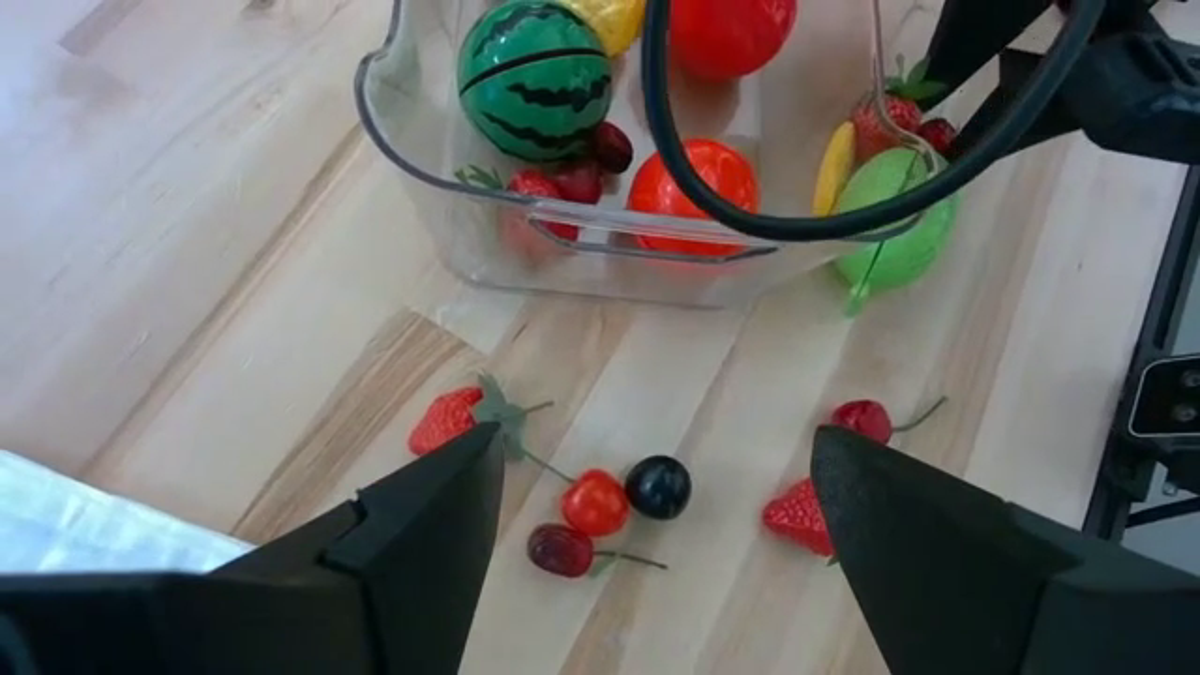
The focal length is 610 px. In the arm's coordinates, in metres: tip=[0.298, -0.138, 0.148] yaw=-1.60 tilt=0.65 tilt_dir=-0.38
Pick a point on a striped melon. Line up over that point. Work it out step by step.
Striped melon: at (539, 75)
Spot straight below the gripper: (539, 478)
Error right in the image ≈ -0.014 m
Error up in the image ≈ 0.140 m
Image right, in the arm's axes = (cos(yaw), sin(yaw)) = (cos(-1.60), sin(-1.60)) = (-0.029, -1.000)
Image up, in the arm's axes = (-sin(yaw), cos(yaw)) = (1.000, -0.029)
Move = error right · image right + error up · image up = -0.014 · (-0.029, -1.000) + 0.140 · (1.000, -0.029) = (0.140, 0.010) m
Goal = tip + move = (0.298, -0.138) + (0.140, 0.010) = (0.438, -0.128) m
Length of the move = √(0.140² + 0.010²) = 0.140 m
Lined up before the move (within 0.02 m)? 0.140 ≥ 0.02, so no
